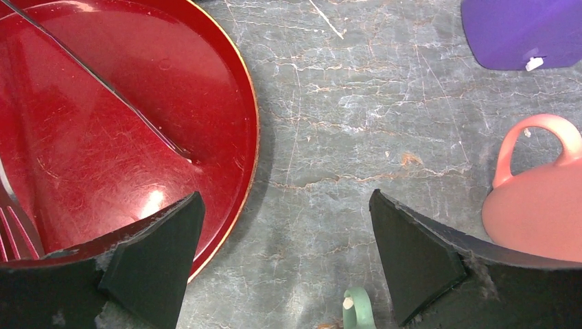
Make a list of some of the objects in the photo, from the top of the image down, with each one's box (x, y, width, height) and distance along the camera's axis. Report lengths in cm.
purple container: [461, 0, 121, 71]; 26.3 cm
red plate: [0, 0, 259, 280]; 24.2 cm
pink mug: [482, 114, 100, 149]; 19.7 cm
green mug: [342, 287, 34, 42]; 19.0 cm

